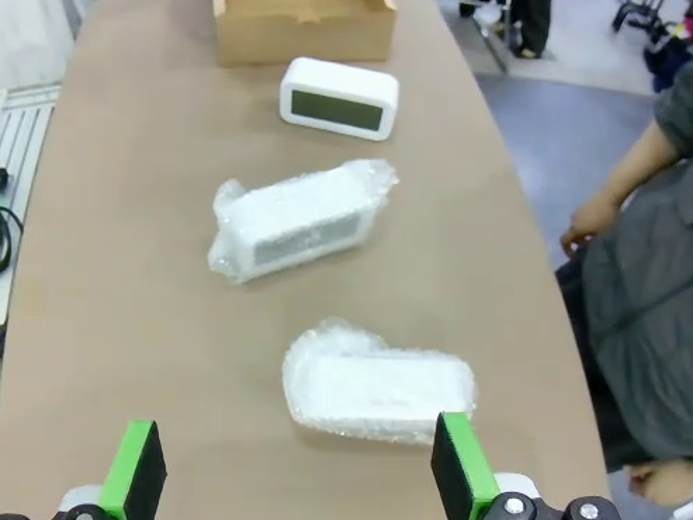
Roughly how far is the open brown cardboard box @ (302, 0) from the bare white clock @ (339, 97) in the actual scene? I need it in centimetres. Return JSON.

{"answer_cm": 31.8}

